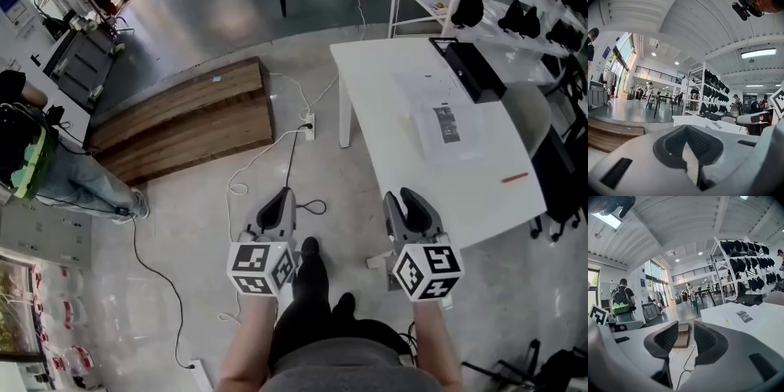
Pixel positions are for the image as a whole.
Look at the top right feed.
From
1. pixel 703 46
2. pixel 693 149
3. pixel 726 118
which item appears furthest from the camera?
pixel 703 46

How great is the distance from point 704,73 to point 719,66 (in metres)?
2.01

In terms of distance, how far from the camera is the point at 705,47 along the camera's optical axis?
1556 mm

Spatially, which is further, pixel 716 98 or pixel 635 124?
pixel 716 98

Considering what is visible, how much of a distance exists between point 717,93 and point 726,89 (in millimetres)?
1040

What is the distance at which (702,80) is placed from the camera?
1.26m

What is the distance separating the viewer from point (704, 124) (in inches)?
19.88

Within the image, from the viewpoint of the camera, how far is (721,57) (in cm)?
180.4

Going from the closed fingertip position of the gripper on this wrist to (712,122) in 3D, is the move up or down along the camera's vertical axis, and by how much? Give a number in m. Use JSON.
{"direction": "down", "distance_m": 0.187}

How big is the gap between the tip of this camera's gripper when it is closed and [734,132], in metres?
0.56

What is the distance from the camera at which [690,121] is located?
24.01 inches

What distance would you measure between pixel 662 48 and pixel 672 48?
3.026 feet

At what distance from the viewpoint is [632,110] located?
161.8 cm

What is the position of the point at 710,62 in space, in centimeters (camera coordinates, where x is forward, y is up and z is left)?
(233.0, 165.4, -116.0)

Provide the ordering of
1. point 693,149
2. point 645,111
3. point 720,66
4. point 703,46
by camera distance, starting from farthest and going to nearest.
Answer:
point 720,66 > point 645,111 > point 703,46 > point 693,149

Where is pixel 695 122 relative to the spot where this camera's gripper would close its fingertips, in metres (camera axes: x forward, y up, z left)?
(0.455, -0.204, -0.094)

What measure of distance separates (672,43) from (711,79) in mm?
1594

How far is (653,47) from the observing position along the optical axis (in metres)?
3.40

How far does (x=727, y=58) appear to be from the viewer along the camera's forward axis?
1784mm

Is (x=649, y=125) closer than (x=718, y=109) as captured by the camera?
Yes

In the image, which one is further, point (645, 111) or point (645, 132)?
point (645, 111)

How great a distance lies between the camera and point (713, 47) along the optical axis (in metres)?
1.48

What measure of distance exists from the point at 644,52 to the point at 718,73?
20.747 feet

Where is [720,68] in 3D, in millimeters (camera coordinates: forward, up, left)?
(2581, 1554, -1806)

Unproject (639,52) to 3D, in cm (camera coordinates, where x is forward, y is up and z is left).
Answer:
(346.5, 402.9, 410.6)

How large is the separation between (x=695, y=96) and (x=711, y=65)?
193.9 centimetres

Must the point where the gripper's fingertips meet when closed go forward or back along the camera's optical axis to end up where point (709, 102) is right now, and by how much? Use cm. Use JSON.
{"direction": "forward", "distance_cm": 130.5}
